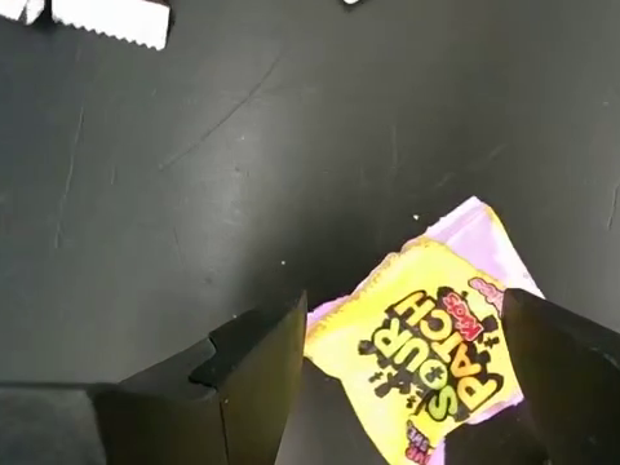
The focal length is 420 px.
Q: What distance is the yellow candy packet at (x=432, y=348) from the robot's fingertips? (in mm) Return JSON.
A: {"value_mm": 15}
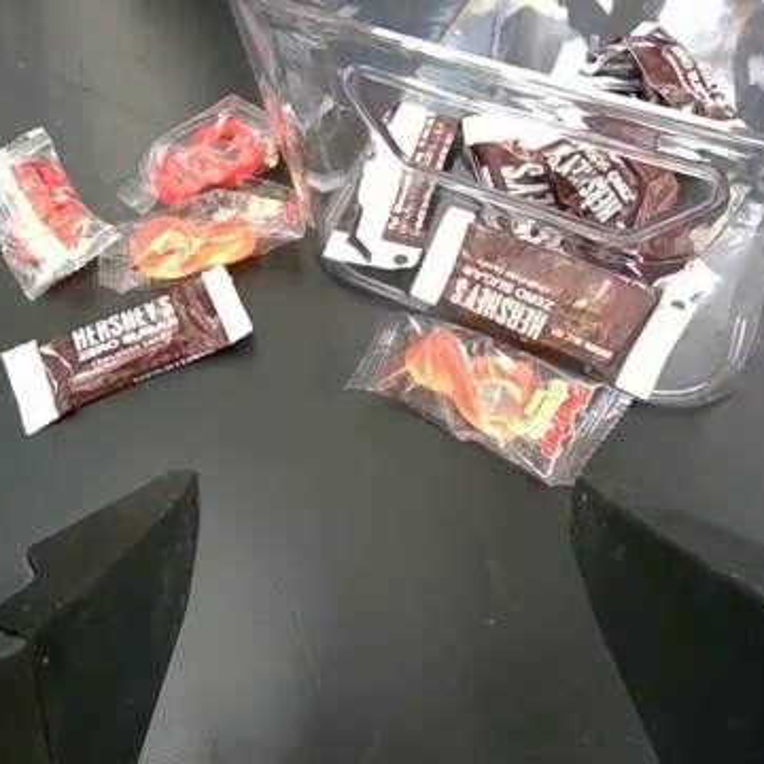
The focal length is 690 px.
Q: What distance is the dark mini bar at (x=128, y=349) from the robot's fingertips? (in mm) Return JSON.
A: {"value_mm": 137}
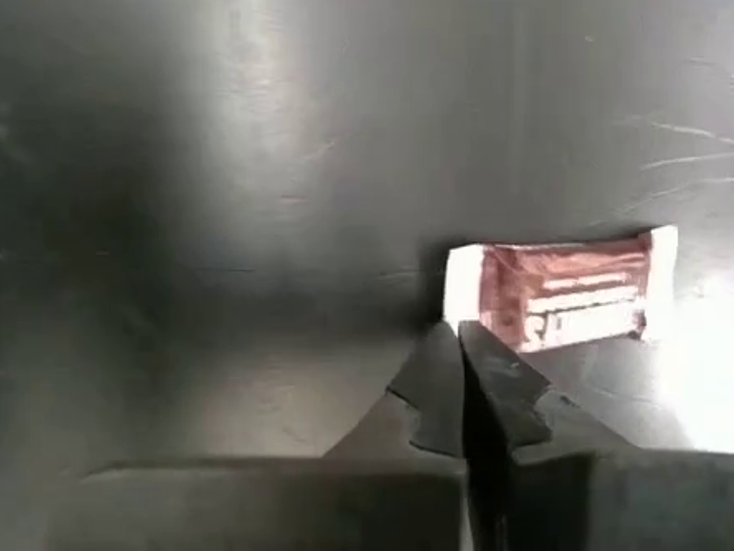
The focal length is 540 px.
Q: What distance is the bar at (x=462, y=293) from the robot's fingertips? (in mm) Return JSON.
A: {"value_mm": 11}
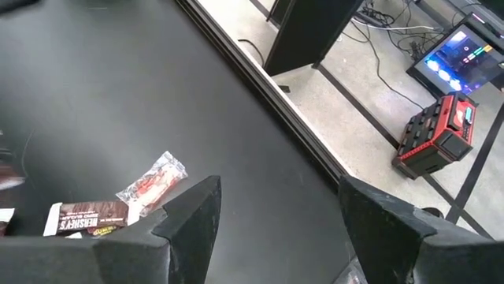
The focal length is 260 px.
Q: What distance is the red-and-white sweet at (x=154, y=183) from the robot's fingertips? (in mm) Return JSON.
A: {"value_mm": 211}
